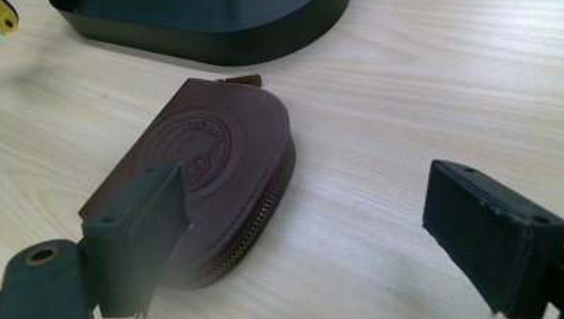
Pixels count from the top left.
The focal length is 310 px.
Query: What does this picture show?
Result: A dark brown zip pouch lies on a pale wood-grain surface between the dark jaws of my gripper, with part of a black tray-like object behind it.
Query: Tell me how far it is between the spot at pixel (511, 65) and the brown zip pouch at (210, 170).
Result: 0.175 m.
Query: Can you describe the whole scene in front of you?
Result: I'm looking down at a pale wood-grain surface with a dark brown pouch on it, which has a round embossed design and a zip along its curved edge. Behind it is the rounded end of a black tray-like object, and a bit of something yellow and dark shows at the top left corner. The dark jaws of my gripper are open in the foreground, and the left one covers part of the pouch.
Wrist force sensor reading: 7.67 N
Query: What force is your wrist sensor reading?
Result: 7.67 N
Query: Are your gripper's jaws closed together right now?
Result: No, they are wide apart.
